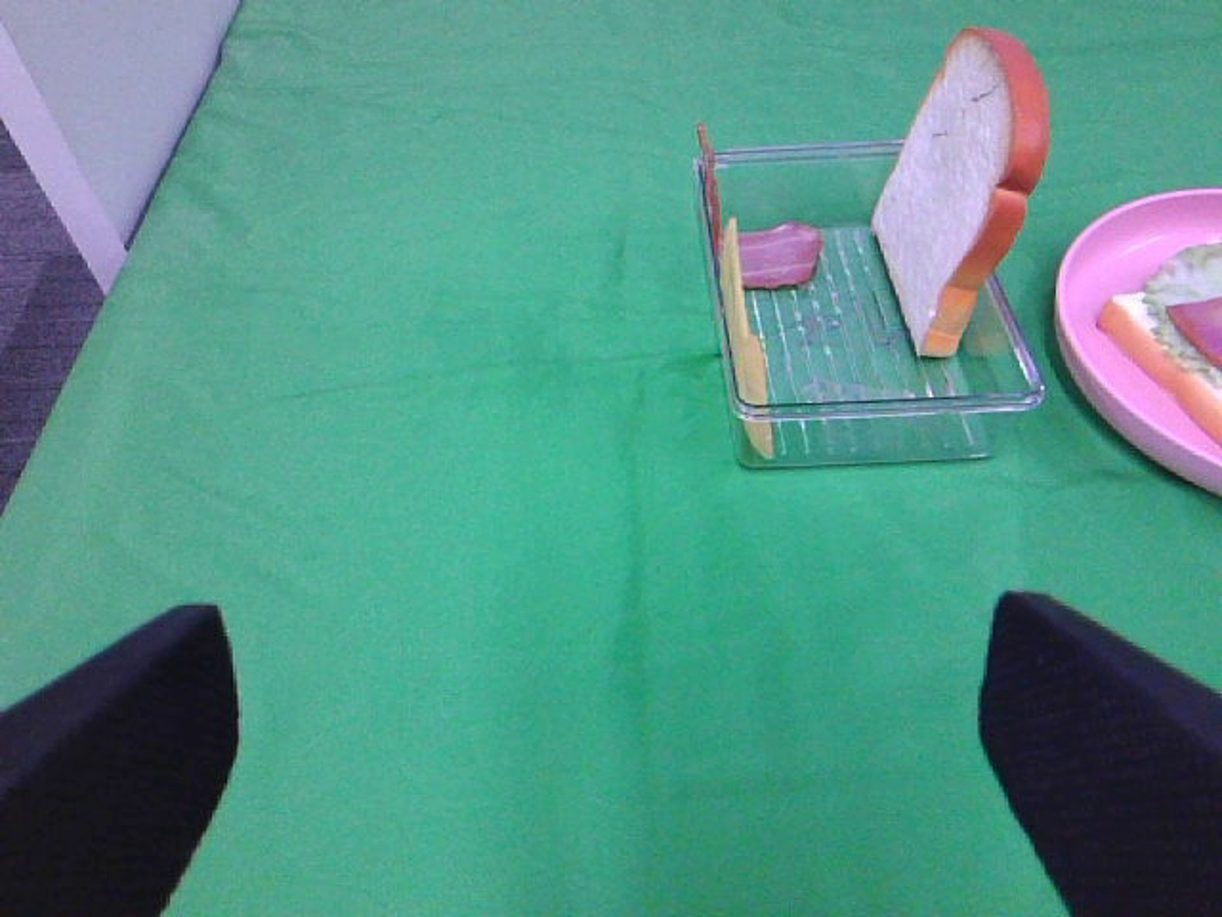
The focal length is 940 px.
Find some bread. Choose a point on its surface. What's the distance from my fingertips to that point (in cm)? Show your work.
Where the fingertips would meet: at (606, 664), depth ≈ 12.1 cm
Bread: at (951, 201), depth ≈ 44.6 cm
Forward = object depth − fingertip depth = 44.6 − 12.1 = 32.5 cm
Right of the fingertips ≈ 16.2 cm
Down from the fingertips ≈ -13.3 cm
Straight-line distance = √(forward² + right² + down²) = √(32.5² + 16.2² + (-13.3)²) = 38.7 cm
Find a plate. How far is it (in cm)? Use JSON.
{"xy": [1117, 253], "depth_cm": 50.8}
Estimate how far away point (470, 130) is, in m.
0.622
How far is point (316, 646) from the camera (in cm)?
38.9
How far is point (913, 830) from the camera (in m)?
0.338
